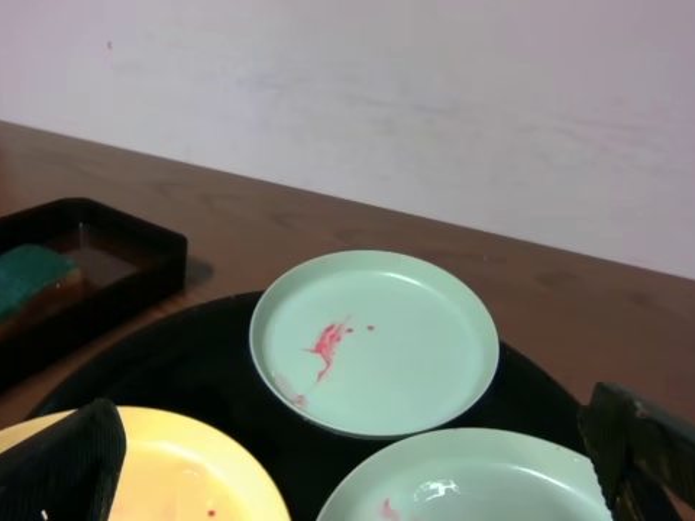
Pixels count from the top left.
Point x=168, y=348 lies at roughly 353 millimeters from the camera.
The estimated distance from point x=168, y=348 to point x=430, y=184 is 383 millimeters.
Point x=271, y=417 sits 308 millimeters from the camera.
The image puts point x=679, y=492 at a depth of 70 millimeters.
Between point x=367, y=400 and point x=393, y=83, the one more in the foreground is point x=367, y=400.
